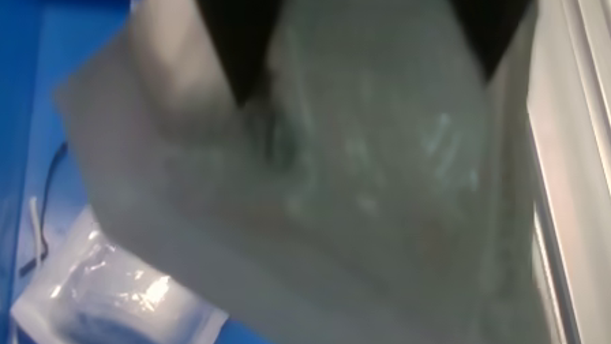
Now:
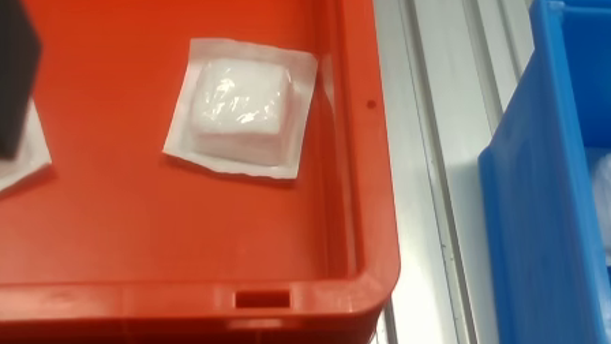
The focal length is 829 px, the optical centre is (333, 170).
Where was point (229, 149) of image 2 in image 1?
out of view
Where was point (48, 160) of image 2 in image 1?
out of view
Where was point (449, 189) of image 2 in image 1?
out of view
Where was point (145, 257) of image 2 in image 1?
out of view
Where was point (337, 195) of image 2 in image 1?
out of view
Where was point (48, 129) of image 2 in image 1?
out of view
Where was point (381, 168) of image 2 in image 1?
out of view
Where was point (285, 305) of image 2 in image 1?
out of view
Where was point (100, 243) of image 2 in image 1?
out of view
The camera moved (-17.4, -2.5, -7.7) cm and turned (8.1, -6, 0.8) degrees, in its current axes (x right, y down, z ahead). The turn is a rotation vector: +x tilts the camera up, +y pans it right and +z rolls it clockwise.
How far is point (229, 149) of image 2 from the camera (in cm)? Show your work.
Match in image 1: out of view, so can't triangulate
Depth by eye ≈ 43.4 cm
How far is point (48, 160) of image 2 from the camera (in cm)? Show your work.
Match in image 1: out of view, so can't triangulate
Depth by eye ≈ 42.5 cm
